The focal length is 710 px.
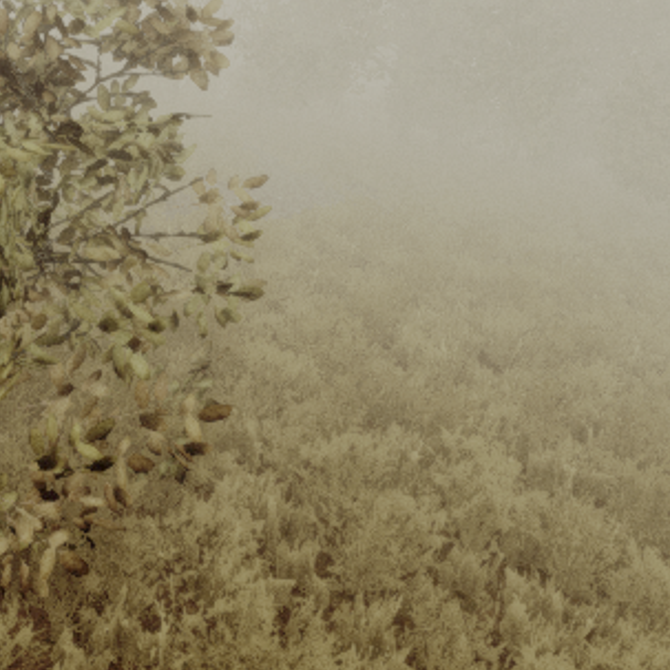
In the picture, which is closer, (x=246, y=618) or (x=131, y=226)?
(x=246, y=618)

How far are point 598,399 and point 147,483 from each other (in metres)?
4.73

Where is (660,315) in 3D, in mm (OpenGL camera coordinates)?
(4966, 407, -11332)

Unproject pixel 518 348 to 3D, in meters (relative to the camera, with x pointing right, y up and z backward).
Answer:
(2.12, -0.08, -8.57)

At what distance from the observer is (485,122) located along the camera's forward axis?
2688 centimetres

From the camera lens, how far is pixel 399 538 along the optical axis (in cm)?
483

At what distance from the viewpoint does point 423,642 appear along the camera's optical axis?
4437mm

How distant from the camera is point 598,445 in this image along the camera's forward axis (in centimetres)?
691

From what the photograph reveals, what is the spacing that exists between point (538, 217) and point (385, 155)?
669 centimetres

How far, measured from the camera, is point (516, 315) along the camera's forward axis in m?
8.70

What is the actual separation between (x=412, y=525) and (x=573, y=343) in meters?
4.47

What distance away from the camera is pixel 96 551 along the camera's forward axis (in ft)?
13.3

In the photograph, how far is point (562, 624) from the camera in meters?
4.95

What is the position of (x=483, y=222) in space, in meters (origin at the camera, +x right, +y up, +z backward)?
(3.10, 2.45, -14.93)

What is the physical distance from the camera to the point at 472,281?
36.6 feet

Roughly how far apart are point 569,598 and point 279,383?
280 cm

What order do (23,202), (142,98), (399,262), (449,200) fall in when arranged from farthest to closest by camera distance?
(449,200), (399,262), (142,98), (23,202)

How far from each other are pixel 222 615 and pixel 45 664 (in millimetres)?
934

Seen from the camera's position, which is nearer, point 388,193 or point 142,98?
point 142,98

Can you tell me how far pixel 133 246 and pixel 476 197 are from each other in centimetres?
1324

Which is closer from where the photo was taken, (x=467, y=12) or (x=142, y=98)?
(x=142, y=98)

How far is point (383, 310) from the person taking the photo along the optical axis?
323 inches

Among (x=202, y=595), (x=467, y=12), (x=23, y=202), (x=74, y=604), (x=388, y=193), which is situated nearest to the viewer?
(x=23, y=202)
